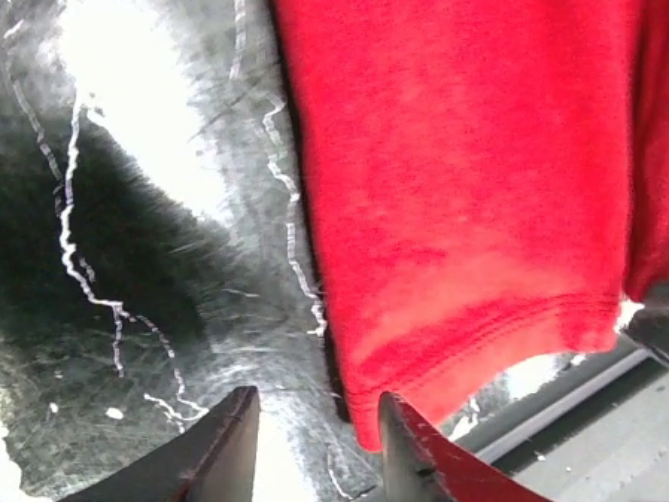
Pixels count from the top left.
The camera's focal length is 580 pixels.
How far in front of the end effector tip, along its axis, is the red cloth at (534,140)?
(a) 3.9 cm
(b) 7.3 cm

(b) 7.3 cm

Could you tell me how far to the left or right the red cloth is from the fingers?
(a) right: 6.4 cm
(b) left: 6.4 cm

(a) right: 6.4 cm

